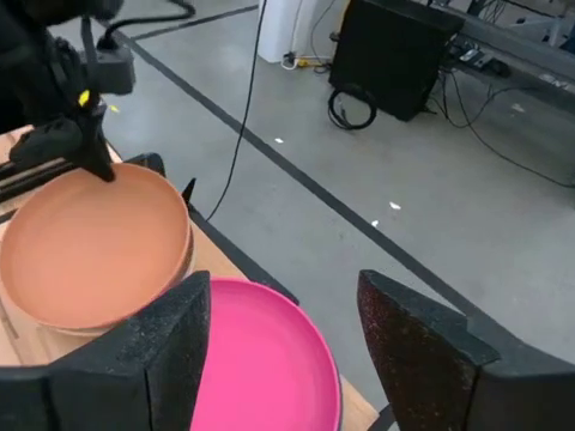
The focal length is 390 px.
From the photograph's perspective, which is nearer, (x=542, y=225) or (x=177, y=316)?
(x=177, y=316)

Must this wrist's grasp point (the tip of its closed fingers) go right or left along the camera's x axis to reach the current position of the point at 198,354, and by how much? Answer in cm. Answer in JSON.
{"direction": "left", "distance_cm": 2.1}

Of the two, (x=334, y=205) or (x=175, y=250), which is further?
(x=334, y=205)

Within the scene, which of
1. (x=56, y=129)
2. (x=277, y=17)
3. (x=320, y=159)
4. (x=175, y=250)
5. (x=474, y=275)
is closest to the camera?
(x=56, y=129)

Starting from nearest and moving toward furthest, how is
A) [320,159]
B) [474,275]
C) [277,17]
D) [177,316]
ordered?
[177,316] → [474,275] → [320,159] → [277,17]

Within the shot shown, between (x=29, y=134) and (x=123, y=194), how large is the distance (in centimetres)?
12.7

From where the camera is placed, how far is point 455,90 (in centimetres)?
289.9

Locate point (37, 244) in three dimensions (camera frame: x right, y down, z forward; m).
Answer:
(-0.277, 0.033, 0.403)

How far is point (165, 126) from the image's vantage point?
224.4 cm

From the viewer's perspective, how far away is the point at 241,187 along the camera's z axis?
1977 millimetres

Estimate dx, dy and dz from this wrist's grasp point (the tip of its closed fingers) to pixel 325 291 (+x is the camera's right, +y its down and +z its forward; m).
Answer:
(0.153, 0.300, 1.528)

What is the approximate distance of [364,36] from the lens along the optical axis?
236.3 centimetres

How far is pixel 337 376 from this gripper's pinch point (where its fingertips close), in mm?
266

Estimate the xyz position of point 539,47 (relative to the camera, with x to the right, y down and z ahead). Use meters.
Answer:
(1.405, -0.942, 2.282)

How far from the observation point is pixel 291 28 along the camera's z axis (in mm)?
2758

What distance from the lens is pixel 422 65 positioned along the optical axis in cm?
232.0

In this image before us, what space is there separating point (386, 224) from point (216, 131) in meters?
1.10

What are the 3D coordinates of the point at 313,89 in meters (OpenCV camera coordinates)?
(0.172, -0.880, 2.720)

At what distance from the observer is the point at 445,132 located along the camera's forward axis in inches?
101.19

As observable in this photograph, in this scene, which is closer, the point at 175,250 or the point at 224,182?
the point at 175,250

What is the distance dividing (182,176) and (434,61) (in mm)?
1564

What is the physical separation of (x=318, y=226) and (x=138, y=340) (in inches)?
71.59

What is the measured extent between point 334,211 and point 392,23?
3.821ft

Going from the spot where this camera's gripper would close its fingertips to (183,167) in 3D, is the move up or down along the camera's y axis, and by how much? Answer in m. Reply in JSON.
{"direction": "up", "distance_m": 0.277}

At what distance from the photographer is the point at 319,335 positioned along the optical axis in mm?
362

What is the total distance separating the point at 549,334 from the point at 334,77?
1871 millimetres

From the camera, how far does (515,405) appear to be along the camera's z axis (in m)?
0.06
